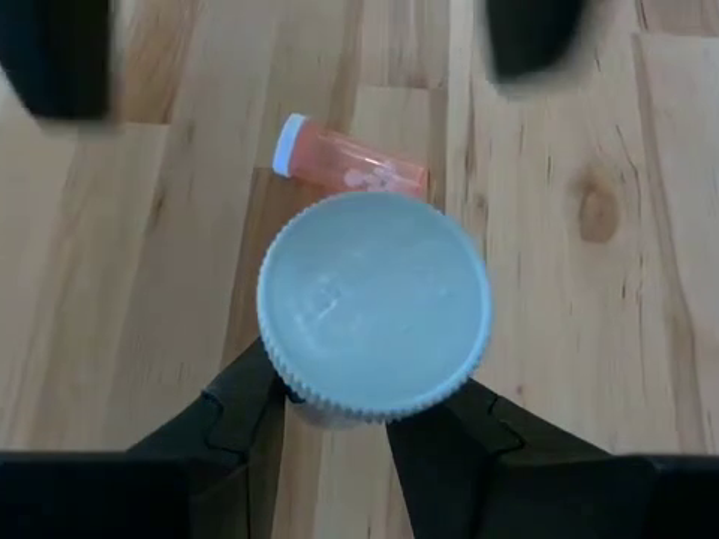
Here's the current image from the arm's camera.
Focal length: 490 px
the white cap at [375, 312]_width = 32 millimeters
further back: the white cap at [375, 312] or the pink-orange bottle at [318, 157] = The pink-orange bottle
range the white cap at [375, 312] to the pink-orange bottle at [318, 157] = 156 millimeters
